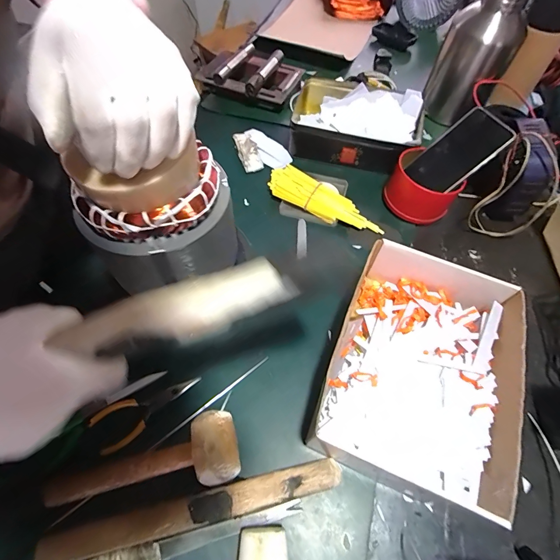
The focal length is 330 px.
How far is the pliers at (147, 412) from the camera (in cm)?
36.7
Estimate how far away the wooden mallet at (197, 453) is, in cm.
31.9
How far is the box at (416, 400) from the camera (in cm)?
37.1
